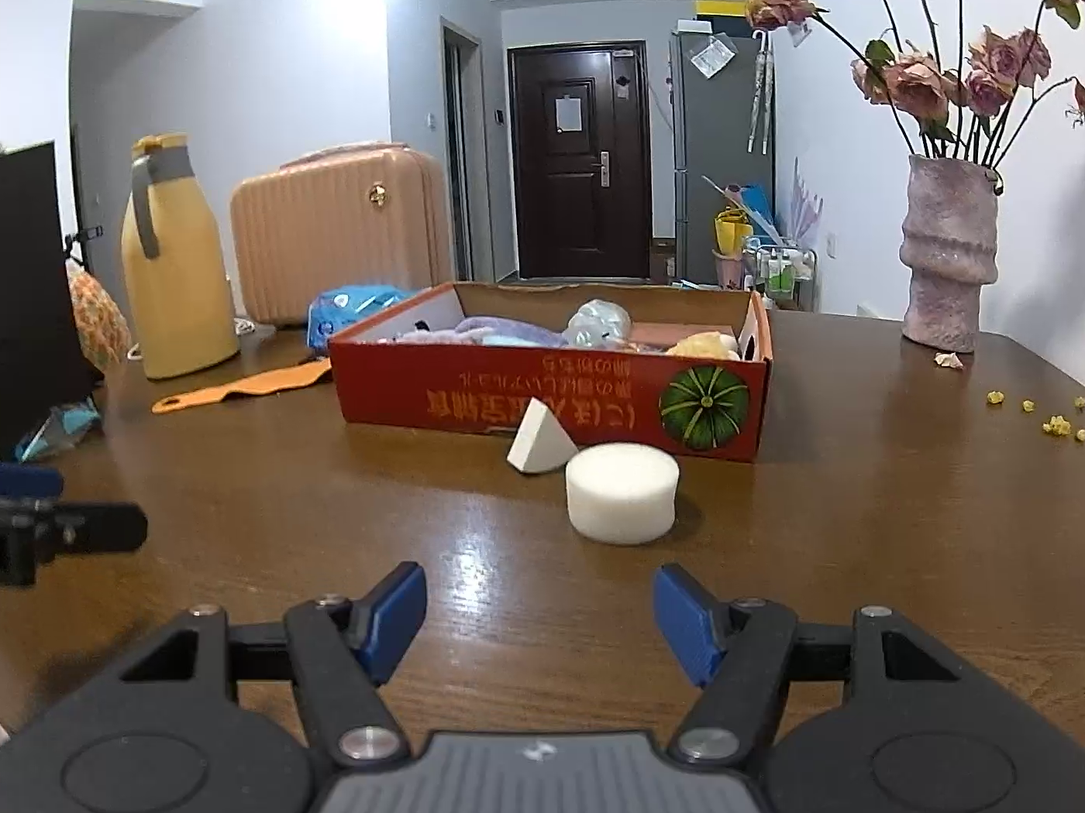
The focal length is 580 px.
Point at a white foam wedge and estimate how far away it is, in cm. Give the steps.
Pixel: (538, 447)
Edge pixels: (512, 467), (558, 421)
Size in pixels = sqrt((558 - 512)**2 + (467 - 421)**2) = 65 px
Physical size ~ 4.1 cm
Distance from the camera = focal length * physical size / size in pixels = 580 * 4.1 / 65 = 36.6 cm
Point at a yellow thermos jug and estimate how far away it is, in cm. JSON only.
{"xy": [177, 266], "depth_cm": 57.3}
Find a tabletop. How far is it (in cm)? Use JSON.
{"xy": [888, 499], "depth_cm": 31.2}
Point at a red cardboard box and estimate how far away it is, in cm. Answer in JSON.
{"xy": [462, 388], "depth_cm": 40.5}
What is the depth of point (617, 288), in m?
0.561
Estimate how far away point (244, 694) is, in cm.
18.8
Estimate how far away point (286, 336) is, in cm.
75.5
